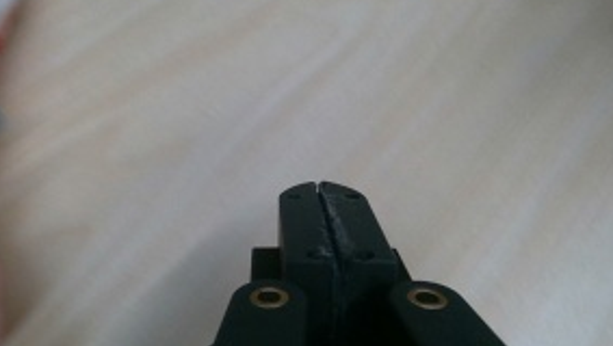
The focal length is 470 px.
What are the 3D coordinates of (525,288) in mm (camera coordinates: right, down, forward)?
(65, 35, 142)

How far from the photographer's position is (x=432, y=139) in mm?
163

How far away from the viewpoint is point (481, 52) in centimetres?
18.4

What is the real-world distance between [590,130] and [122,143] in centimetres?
16.1

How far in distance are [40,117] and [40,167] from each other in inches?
0.75

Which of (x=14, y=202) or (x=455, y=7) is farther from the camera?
(x=455, y=7)

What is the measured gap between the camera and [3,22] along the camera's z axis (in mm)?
148

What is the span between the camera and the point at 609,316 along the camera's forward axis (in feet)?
0.463

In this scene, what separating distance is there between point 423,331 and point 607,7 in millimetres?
197

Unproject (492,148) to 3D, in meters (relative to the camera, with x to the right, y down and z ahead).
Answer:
(0.063, -0.008, 0.164)

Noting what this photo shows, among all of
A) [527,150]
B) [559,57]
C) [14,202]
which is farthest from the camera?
[559,57]

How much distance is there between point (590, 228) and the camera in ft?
0.505

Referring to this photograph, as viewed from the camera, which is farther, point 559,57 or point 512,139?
point 559,57

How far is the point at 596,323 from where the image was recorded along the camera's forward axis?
0.459 feet

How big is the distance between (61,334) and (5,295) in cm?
2.0

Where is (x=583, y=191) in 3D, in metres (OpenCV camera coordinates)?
(0.091, 0.006, 0.160)

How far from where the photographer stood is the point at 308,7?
0.611ft

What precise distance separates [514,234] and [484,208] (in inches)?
0.47

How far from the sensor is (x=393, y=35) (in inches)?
7.24

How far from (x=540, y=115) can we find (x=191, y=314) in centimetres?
13.7

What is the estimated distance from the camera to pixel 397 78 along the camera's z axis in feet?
0.572

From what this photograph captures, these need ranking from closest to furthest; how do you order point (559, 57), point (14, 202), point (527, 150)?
point (14, 202), point (527, 150), point (559, 57)
